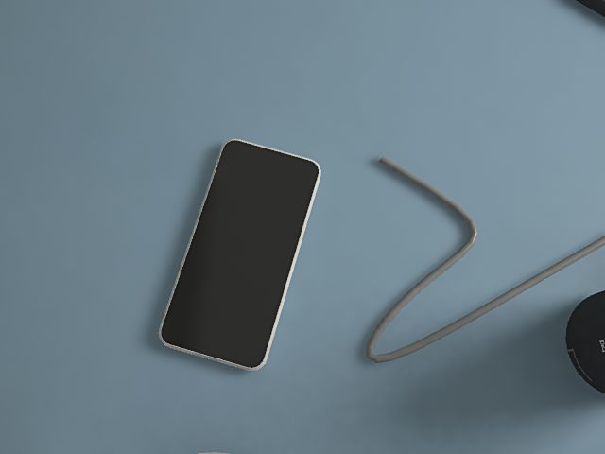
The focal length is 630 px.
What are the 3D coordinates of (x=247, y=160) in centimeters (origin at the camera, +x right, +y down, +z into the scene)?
(-4.1, -4.9, 46.3)

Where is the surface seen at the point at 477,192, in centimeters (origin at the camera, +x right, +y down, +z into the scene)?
(13.2, -2.6, 47.1)

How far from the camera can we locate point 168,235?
454 millimetres

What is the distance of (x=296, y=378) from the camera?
43.1cm

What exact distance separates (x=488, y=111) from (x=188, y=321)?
27.8 centimetres

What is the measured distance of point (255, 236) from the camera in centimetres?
44.8

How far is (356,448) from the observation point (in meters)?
0.420

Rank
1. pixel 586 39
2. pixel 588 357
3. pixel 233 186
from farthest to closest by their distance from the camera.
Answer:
pixel 586 39
pixel 233 186
pixel 588 357

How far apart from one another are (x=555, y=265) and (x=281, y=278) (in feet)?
0.651

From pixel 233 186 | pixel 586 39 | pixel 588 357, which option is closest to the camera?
pixel 588 357

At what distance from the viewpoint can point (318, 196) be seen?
1.529 ft

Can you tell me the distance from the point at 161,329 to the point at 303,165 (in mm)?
156

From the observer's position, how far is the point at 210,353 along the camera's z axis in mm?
425

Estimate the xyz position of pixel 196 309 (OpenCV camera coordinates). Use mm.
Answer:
(-73, 57, 433)

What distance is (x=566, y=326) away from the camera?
1.451 feet

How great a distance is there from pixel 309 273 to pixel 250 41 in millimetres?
194

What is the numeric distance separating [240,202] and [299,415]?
0.154m

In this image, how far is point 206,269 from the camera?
17.33 inches

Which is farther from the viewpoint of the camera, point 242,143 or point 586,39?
point 586,39

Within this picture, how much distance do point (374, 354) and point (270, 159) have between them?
15.9 centimetres

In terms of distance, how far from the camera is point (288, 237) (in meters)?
0.448

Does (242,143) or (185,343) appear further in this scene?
(242,143)
